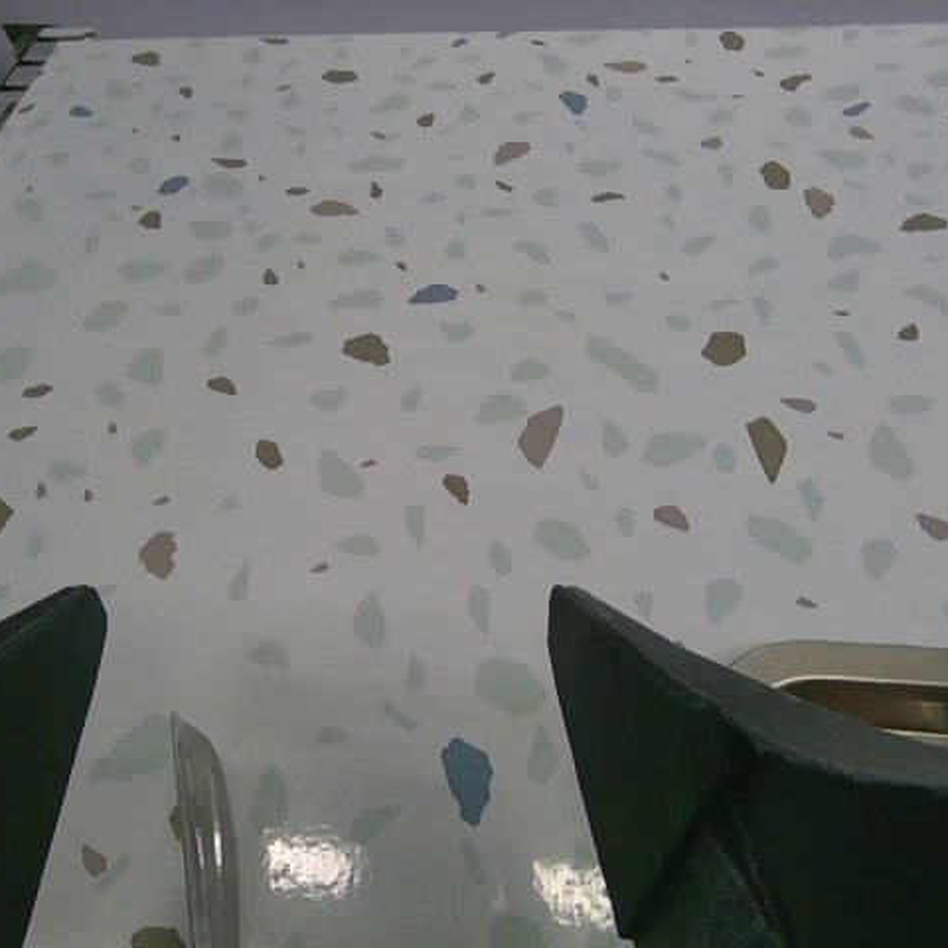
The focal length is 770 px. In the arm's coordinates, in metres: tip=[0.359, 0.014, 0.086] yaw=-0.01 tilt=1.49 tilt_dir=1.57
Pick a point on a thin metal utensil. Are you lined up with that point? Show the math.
Thin metal utensil: pixel (210, 864)
Going straight down, the gripper lands at: (360, 738)
Error right in the picture: about -0.038 m
Error up in the picture: about -0.030 m
Picture right, in the arm's axes = (cos(yaw), sin(yaw)) = (cos(-0.01), sin(-0.01)) = (1.000, -0.010)
Picture up, in the arm's axes = (-sin(yaw), cos(yaw)) = (0.010, 1.000)
Move = error right * picture right + error up * picture up = -0.038 * (1.000, -0.010) + (-0.030) * (0.010, 1.000) = (-0.038, -0.030) m
New position = tip + move = (0.359, 0.014) + (-0.038, -0.030) = (0.321, -0.016) m
Length of the move = sqrt((-0.038)^2 + (-0.030)^2) = 0.048 m
Lined up (within 0.02 m)? 0.048 >= 0.02, so no
